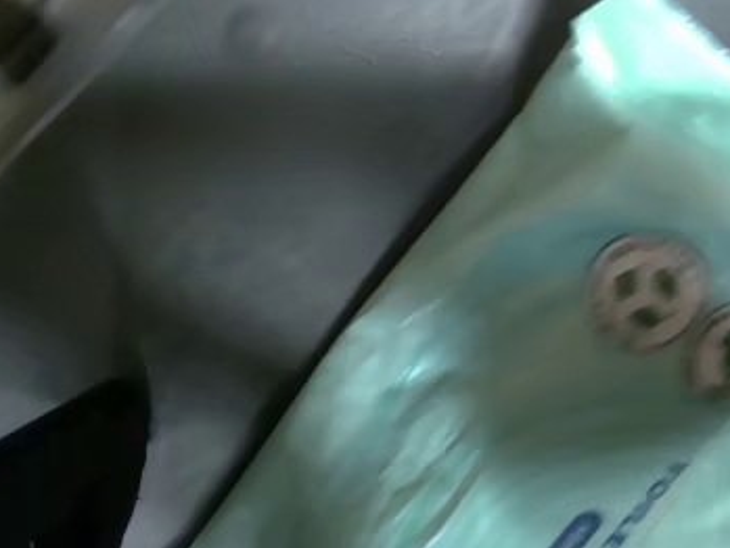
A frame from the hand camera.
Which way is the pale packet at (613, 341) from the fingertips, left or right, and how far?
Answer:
right: 2.3 cm
